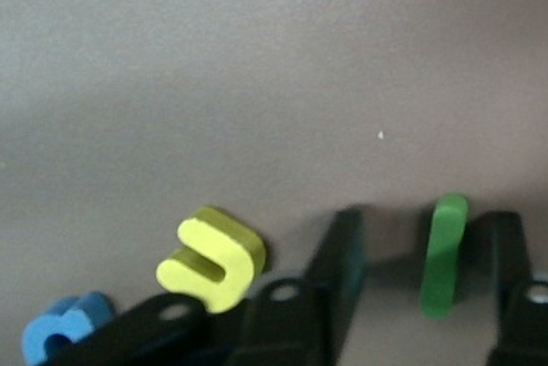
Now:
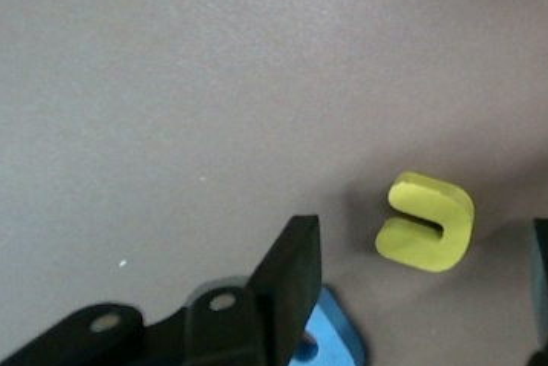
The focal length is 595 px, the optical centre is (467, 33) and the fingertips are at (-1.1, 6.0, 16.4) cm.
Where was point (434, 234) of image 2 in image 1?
[216, 274]
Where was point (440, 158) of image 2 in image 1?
[242, 202]
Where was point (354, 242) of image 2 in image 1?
[138, 263]
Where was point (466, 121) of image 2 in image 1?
[277, 174]
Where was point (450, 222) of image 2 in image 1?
[234, 268]
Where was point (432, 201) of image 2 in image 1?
[220, 243]
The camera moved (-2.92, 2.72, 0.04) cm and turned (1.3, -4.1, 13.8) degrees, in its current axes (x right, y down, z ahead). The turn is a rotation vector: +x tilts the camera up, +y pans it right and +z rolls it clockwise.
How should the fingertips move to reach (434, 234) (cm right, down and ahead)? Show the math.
Match in image 1: (216, 274)
Lens distortion: small
Corrected for the turn = (216, 274) rotated by (-1.3, 4.1, -13.8) degrees = (327, 331)
Shift in x = 327 − 434 = -107 px
Pixels from centre = 327 − 467 = -140 px
Depth = (focal length × move right − pixels from centre × move ahead) ÷ shift = (595 × (-2.92) − (-140) × 0.04) ÷ (-107) = (-1737.4 − (-5.6)) ÷ (-107) = -1731.8 ÷ (-107) = 16.2 cm
Right of the camera = (x − centre x) × depth ÷ focal length = (434 − 467) × 16.2 ÷ 595 = -0.9 cm
Down from the camera = (y − centre y) × depth ÷ focal length = (234 − 33) × 16.2 ÷ 595 = 5.5 cm
From the fingertips = (right, down, depth) − fingertips = (-0.9, 5.5, 16.2) − (-1.1, 6.0, 16.4) = (0.2, -0.5, -0.2) cm
Between the fingers? yes
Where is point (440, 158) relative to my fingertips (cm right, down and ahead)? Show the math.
Match in image 1: (242, 202)
Lens distortion: small
Corrected for the turn = (242, 202) rotated by (-1.3, 4.1, -13.8) degrees = (335, 256)
Shift in x = 335 − 440 = -105 px
Pixels from centre = 335 − 467 = -132 px
Depth = (focal length × move right − pixels from centre × move ahead) ÷ shift = (595 × (-2.92) − (-132) × 0.04) ÷ (-105) = (-1737.4 − (-5.28)) ÷ (-105) = -1732.12 ÷ (-105) = 16.5 cm
Right of the camera = (x − centre x) × depth ÷ focal length = (440 − 467) × 16.5 ÷ 595 = -0.7 cm
Down from the camera = (y − centre y) × depth ÷ focal length = (158 − 33) × 16.5 ÷ 595 = 3.5 cm
From the fingertips = (right, down, depth) − fingertips = (-0.7, 3.5, 16.5) − (-1.1, 6.0, 16.4) = (0.4, -2.5, 0.1) cm
Between the fingers? no
